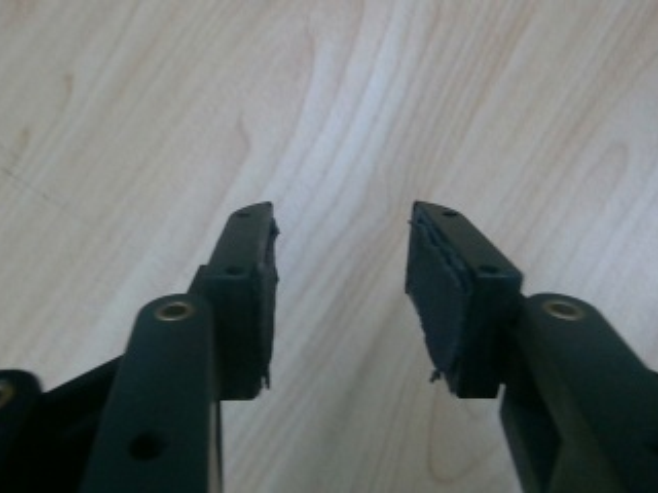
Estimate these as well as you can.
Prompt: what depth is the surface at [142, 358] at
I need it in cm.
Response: 6.3 centimetres

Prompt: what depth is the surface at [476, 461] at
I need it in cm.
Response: 13.3 centimetres

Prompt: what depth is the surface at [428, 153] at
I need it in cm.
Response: 16.5 centimetres

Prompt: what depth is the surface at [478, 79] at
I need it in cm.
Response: 17.1 centimetres

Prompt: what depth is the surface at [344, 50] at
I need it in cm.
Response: 18.7 centimetres

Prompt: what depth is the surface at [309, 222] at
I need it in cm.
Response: 16.5 centimetres

